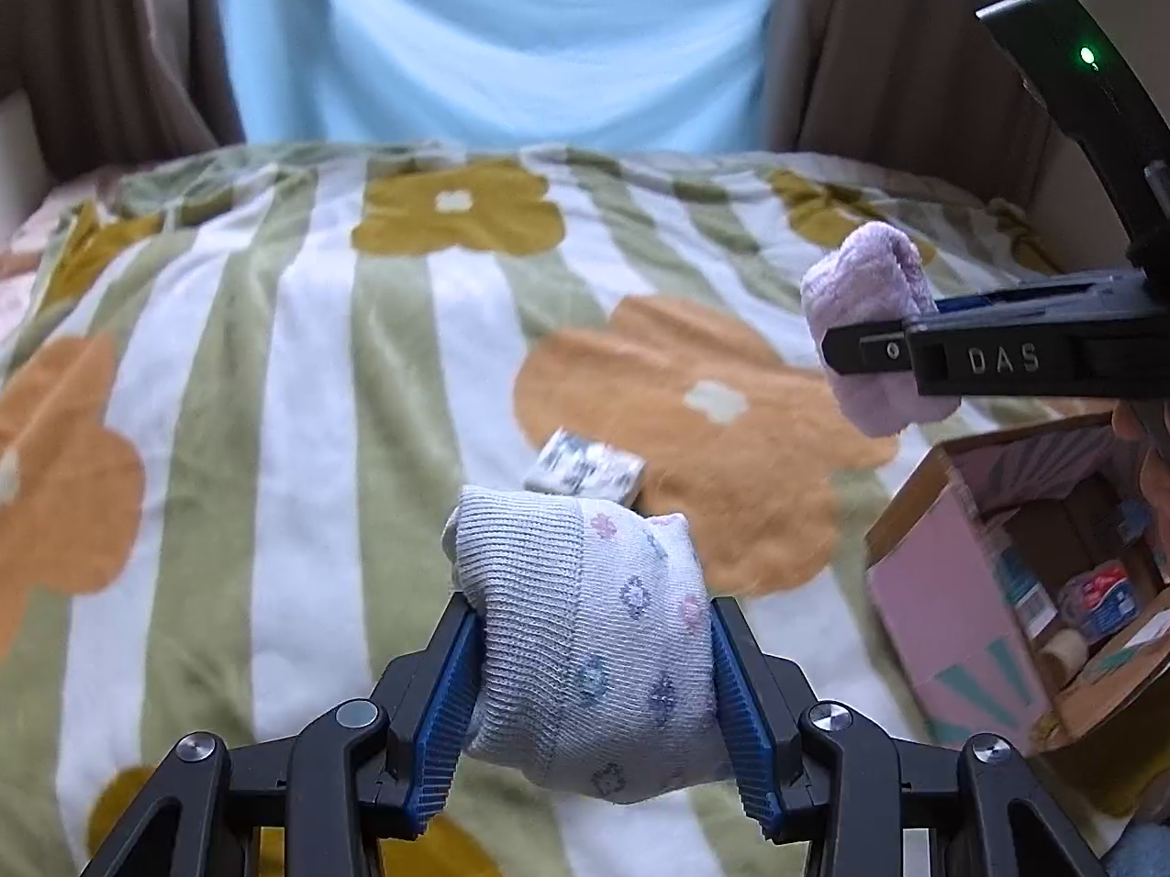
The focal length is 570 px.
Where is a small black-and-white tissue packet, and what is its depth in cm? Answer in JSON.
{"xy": [586, 466], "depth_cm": 33.7}
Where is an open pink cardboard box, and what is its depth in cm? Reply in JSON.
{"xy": [944, 604], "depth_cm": 25.1}
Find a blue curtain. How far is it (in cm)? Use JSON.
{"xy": [504, 26], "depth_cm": 80.4}
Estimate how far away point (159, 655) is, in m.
0.232
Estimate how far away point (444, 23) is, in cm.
77.3
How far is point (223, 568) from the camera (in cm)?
27.6
